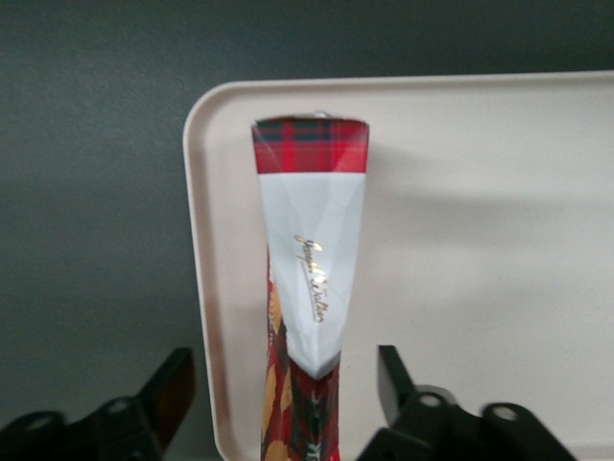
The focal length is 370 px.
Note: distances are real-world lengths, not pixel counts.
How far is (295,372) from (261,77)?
16.9 cm

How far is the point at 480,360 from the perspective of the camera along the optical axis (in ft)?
0.856

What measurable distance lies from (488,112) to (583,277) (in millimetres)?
130

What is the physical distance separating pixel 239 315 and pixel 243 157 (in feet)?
0.341

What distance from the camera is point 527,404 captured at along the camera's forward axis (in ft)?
0.884

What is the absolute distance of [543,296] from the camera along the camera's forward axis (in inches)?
9.90

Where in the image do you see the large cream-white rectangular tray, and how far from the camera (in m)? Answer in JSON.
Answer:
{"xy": [480, 239], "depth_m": 0.242}

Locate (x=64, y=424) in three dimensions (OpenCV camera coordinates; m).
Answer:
(-0.070, 0.054, 0.106)

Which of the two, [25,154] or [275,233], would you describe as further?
[25,154]

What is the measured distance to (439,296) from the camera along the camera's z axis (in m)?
0.250

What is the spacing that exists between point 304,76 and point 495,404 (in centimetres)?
19.2

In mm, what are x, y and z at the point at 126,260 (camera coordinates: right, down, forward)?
(-120, 16, 243)

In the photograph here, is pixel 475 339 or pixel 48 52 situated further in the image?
pixel 475 339

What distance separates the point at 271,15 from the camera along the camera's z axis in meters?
0.213

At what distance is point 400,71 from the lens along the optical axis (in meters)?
0.221

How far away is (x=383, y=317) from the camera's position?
0.828 ft

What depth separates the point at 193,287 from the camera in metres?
0.248

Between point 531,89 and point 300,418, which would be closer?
point 300,418
